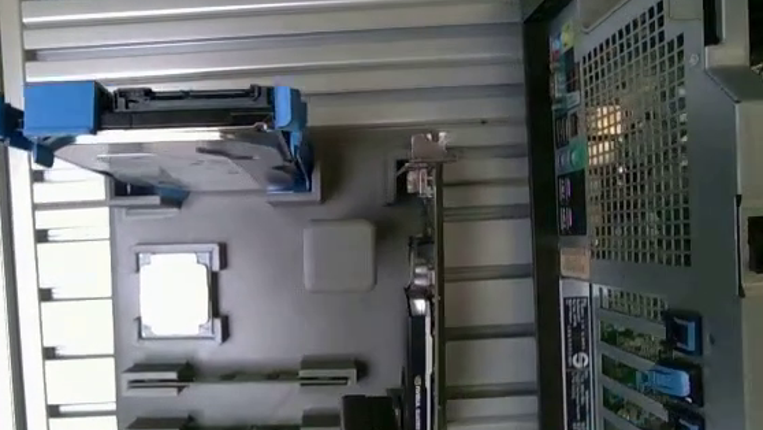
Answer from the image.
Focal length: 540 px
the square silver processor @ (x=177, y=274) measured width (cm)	5
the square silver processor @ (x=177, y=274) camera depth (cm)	34
